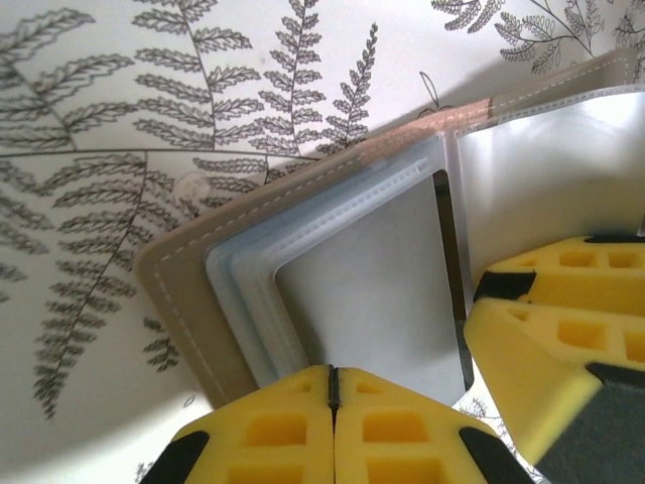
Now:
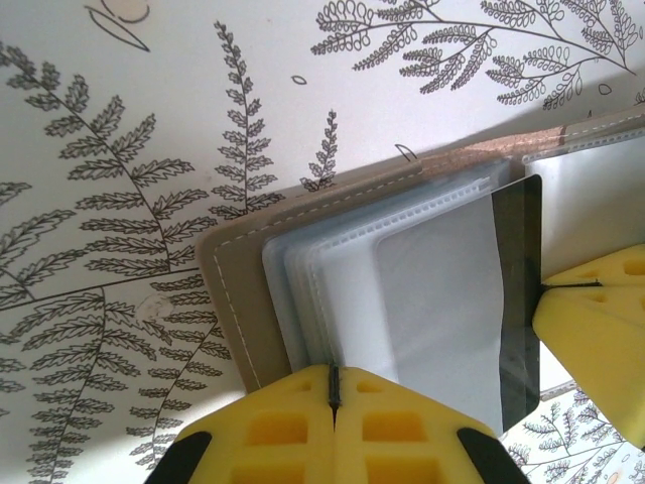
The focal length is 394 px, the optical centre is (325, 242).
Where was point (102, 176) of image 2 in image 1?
[166, 30]
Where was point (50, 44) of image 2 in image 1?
out of view
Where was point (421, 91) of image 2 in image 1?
[445, 27]
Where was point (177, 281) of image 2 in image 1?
[219, 162]
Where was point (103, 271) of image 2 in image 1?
[150, 134]
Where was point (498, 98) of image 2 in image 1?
[500, 51]
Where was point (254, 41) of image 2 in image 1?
out of view
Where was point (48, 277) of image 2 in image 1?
[95, 128]
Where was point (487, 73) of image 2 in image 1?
[495, 25]
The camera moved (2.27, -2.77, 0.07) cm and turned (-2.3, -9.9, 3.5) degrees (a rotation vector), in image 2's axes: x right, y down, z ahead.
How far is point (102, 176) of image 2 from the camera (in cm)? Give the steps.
In image 1: (166, 30)
Lens distortion: small
With the camera's turn undone = (166, 30) rotated by (2.3, 9.9, -3.5) degrees = (226, 29)
Parallax in y = 29 - 176 = -147 px
Pixels from centre = 29 - 242 = -213 px
Depth = (focal length × move down - pixels from centre × move ahead) / parallax = (394 × (-2.77) - (-213) × 0.07) / (-147) = (-1091.38 - (-14.91)) / (-147) = -1076.47 / (-147) = 7.3 cm
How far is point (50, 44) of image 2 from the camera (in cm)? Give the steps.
In image 1: out of view, so can't triangulate
Depth ≈ 6.4 cm
